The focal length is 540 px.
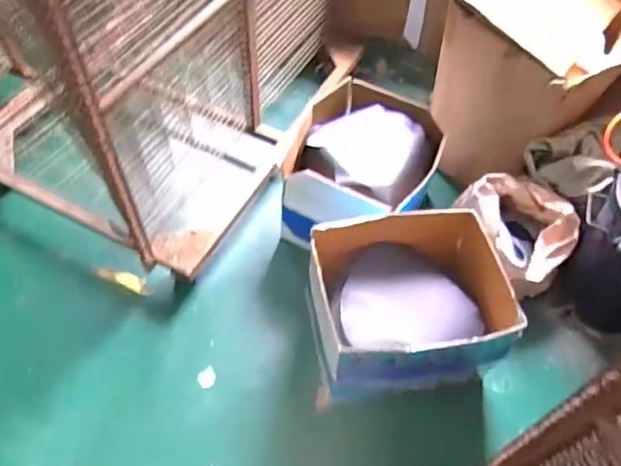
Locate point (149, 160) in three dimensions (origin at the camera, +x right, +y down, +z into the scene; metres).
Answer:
(-0.434, -0.197, 1.471)

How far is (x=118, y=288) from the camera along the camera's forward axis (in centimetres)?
163.0

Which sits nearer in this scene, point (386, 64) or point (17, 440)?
point (17, 440)

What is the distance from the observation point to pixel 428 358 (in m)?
1.24

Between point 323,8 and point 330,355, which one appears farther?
point 323,8

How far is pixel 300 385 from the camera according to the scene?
1.46 metres

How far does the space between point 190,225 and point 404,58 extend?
120.8 centimetres

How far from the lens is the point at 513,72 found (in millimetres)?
1614

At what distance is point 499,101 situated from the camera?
1674 mm

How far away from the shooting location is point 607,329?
1542 millimetres

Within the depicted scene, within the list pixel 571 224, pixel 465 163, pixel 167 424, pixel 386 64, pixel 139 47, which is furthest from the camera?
pixel 386 64

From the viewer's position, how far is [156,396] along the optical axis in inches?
56.86

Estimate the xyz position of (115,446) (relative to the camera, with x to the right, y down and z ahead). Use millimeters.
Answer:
(-487, 533, 1361)

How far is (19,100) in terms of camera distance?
1.82 m

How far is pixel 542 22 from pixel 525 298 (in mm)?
906

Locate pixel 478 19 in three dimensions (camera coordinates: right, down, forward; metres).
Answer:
(0.511, -0.650, 1.658)

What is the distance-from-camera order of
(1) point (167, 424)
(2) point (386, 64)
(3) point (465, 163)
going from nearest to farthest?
(1) point (167, 424) → (3) point (465, 163) → (2) point (386, 64)

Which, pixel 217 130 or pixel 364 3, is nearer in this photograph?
pixel 217 130

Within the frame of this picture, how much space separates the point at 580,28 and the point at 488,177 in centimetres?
64.3

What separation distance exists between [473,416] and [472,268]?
1.256ft

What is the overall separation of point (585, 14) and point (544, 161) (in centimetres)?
54.9

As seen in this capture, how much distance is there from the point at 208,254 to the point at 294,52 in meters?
0.93

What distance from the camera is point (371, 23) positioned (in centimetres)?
216.4
